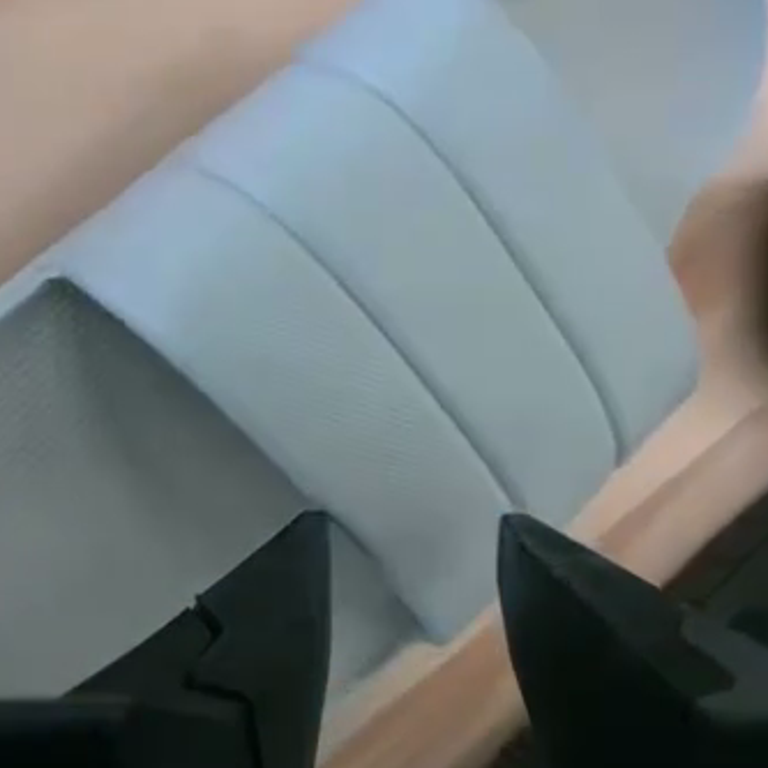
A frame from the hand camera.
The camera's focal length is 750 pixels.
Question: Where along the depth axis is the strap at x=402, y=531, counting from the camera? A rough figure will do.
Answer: 0.13 meters.

